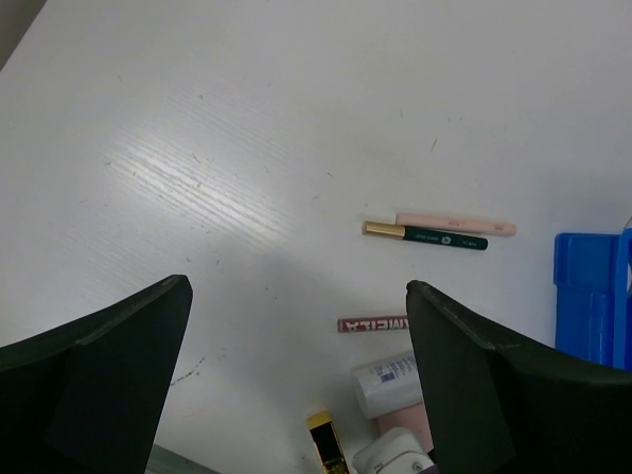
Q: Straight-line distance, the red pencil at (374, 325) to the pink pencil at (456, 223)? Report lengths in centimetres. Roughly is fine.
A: 13 centimetres
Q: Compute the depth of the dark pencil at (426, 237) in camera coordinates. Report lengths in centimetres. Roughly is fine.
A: 41 centimetres
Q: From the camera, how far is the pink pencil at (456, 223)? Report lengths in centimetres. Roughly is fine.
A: 42 centimetres
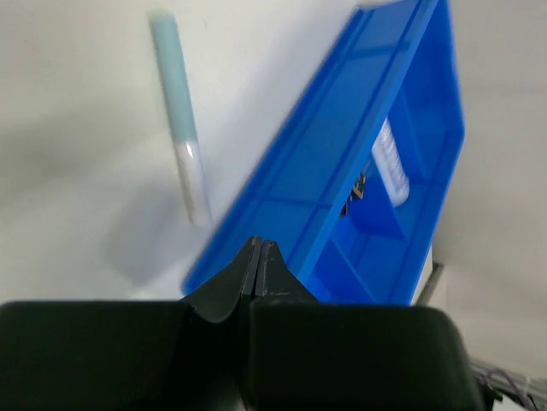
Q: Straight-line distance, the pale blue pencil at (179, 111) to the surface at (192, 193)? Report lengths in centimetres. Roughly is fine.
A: 5 centimetres
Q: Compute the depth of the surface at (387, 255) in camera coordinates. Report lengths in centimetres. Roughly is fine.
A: 37 centimetres
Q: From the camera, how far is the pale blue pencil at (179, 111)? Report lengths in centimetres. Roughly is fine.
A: 20 centimetres
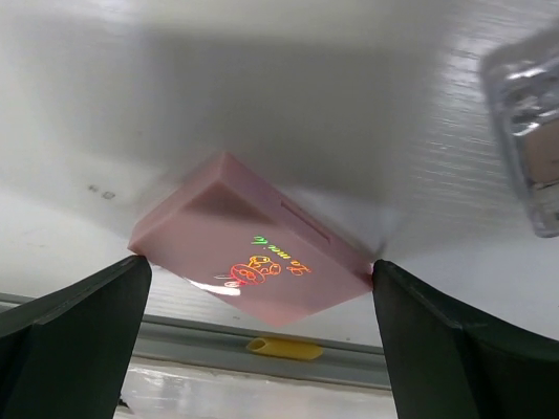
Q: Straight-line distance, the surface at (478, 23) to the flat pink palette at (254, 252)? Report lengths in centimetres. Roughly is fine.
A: 9 centimetres
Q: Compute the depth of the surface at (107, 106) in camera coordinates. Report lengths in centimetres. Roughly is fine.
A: 11 centimetres
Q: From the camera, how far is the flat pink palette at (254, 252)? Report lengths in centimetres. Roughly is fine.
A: 14 centimetres
